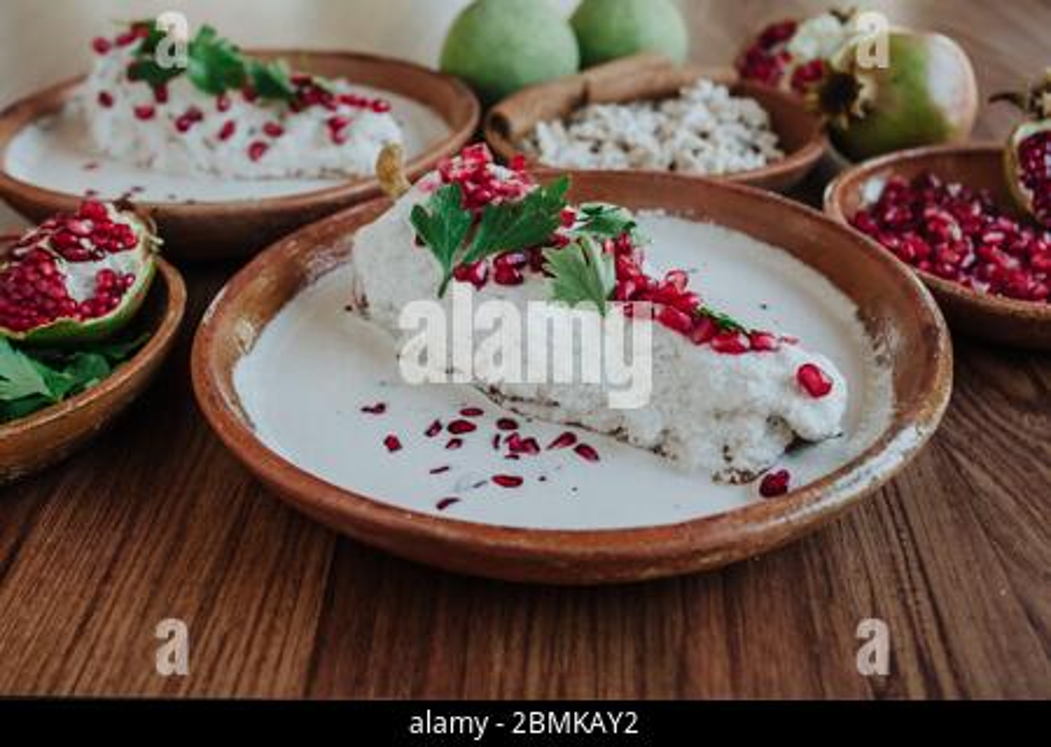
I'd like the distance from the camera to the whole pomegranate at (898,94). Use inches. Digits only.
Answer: 31.9
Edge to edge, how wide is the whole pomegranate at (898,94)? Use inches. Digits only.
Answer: 3.2
